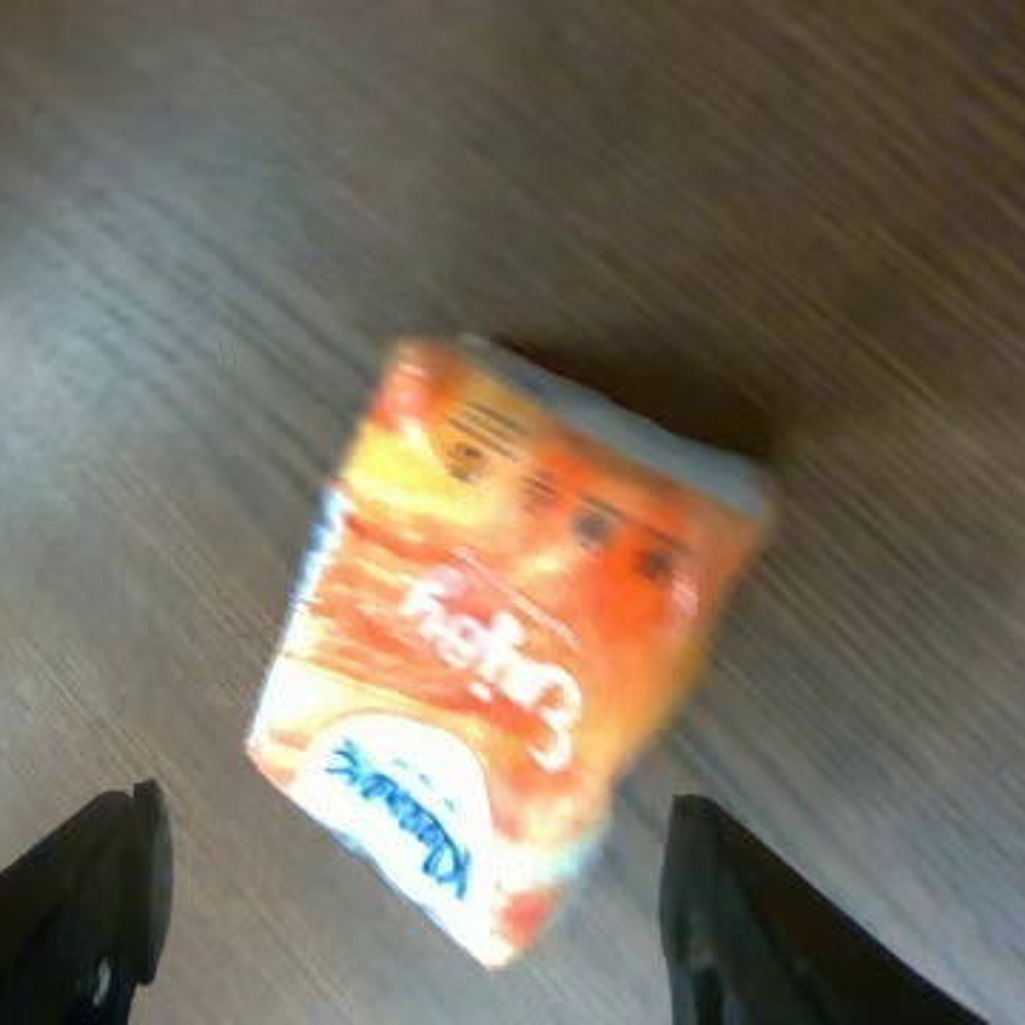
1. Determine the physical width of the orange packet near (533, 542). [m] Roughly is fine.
0.05 metres
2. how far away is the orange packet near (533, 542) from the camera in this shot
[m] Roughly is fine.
0.11 metres
